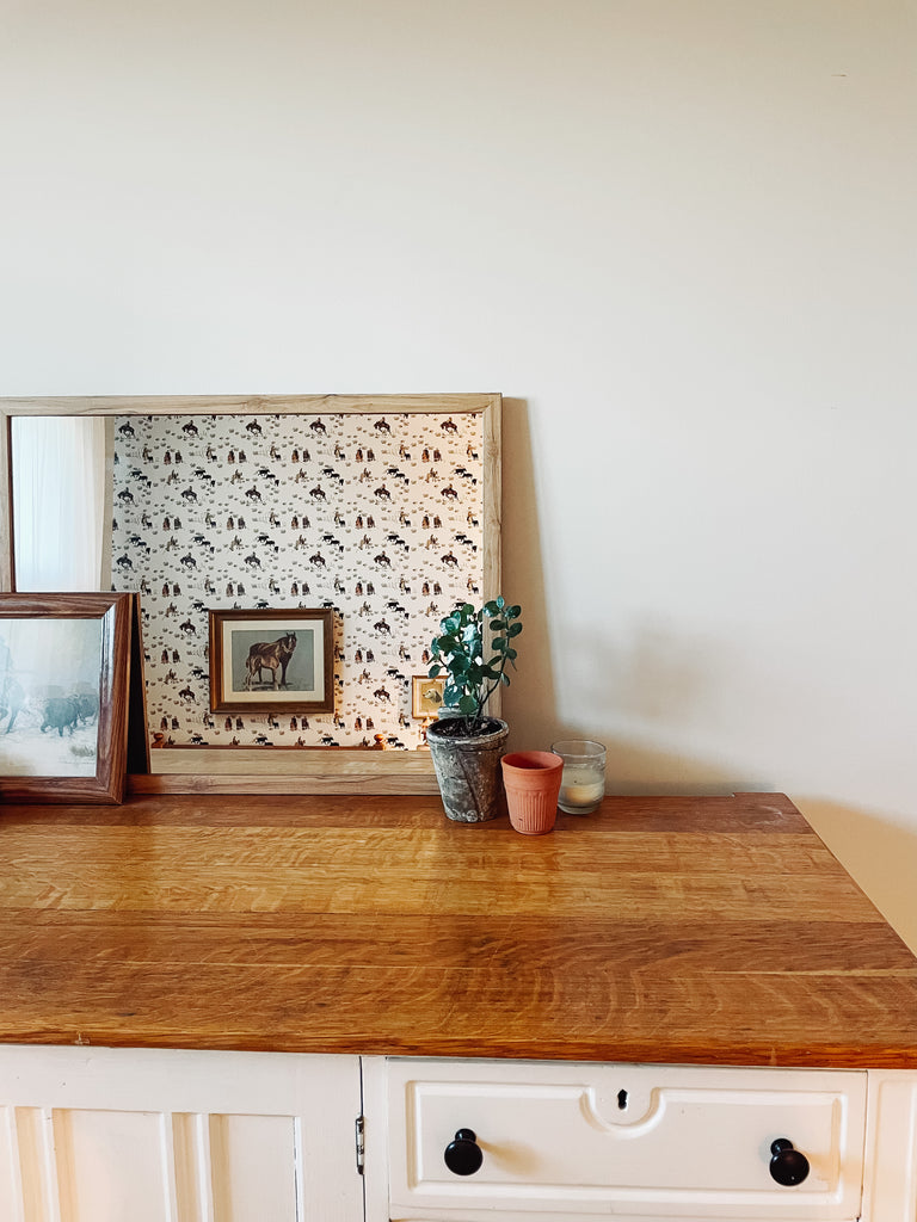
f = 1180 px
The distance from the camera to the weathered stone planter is 1.32 m.
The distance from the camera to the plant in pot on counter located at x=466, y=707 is 1.32 m.
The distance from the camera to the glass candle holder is 1.36 m.
